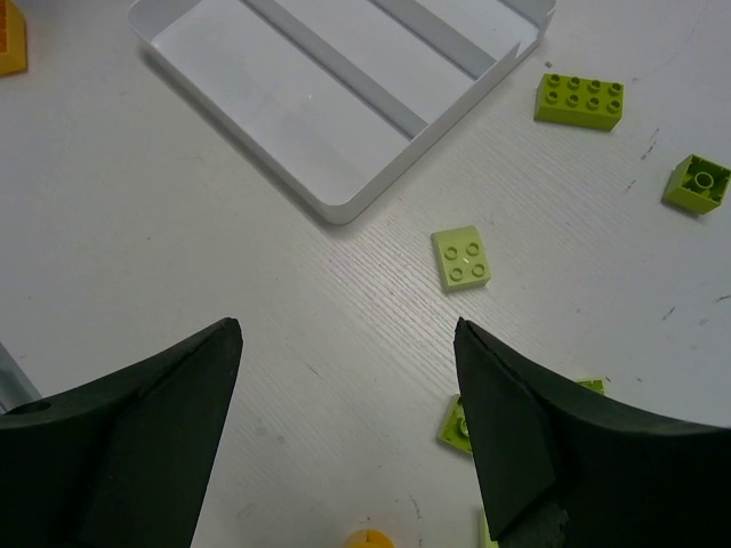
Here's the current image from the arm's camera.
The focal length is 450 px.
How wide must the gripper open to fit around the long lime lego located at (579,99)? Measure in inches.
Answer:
1.5in.
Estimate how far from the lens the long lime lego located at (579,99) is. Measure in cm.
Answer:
34.9cm.
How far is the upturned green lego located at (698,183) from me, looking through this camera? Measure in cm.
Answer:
32.8cm.
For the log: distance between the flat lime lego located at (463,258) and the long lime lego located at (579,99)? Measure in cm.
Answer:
16.3cm.
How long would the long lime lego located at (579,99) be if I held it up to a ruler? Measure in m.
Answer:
0.067m.
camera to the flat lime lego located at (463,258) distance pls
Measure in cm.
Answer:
32.2cm.
